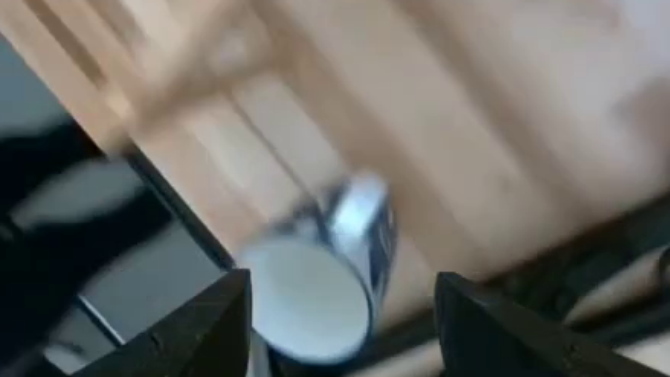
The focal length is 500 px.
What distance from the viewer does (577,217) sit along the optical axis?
0.319 m

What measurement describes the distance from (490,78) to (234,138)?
0.188 meters

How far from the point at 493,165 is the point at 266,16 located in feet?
0.585

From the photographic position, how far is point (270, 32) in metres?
0.335

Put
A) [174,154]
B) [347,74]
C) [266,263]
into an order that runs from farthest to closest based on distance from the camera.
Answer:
[174,154] → [347,74] → [266,263]

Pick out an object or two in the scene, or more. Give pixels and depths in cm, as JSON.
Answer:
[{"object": "white mug", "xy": [316, 289], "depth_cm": 25.9}]

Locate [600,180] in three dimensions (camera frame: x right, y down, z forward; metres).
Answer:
(0.157, -0.004, 0.306)

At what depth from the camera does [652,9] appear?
0.871 feet

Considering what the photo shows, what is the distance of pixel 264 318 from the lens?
271 millimetres

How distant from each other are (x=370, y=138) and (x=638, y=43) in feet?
0.518

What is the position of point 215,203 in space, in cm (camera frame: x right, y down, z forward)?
(-10.2, 1.3, 41.2)

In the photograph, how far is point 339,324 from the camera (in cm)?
26.0

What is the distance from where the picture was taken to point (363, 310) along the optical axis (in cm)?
25.5

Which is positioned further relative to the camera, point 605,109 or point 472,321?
point 605,109

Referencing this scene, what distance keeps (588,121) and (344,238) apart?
0.515 ft

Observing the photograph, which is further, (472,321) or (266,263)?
(266,263)

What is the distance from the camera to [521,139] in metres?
0.312

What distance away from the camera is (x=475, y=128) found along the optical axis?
31.8cm
